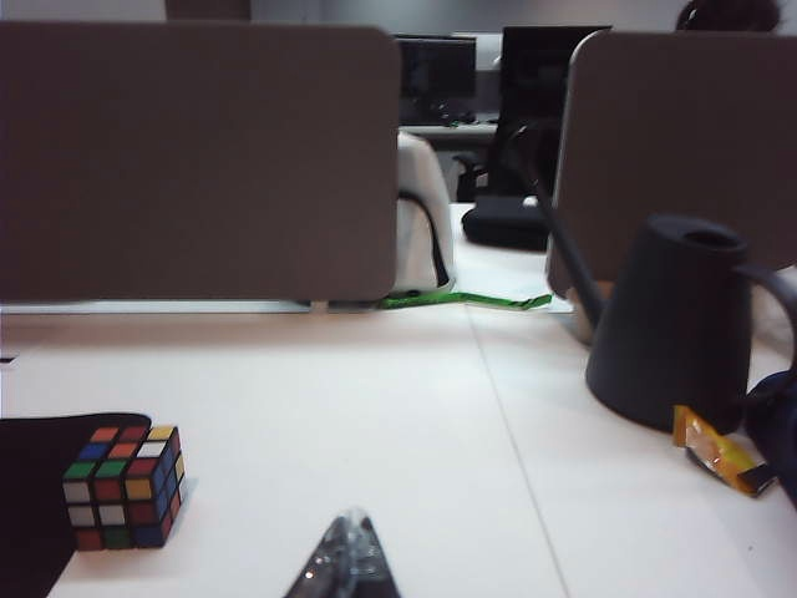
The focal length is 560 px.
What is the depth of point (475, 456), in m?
0.48
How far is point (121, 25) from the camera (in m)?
0.61
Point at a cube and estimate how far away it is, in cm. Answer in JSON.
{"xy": [122, 487], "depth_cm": 36.3}
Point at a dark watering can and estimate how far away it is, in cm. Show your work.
Location: (679, 324)
Endpoints: (589, 388), (676, 217)
Size in the image = √((676 − 589)² + (388 − 217)²) = 192 px
True size ≈ 18.6 cm
Depth = focal length × true size ÷ size in the image = 560 × 18.6 ÷ 192 = 54.2 cm
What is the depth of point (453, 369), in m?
0.62
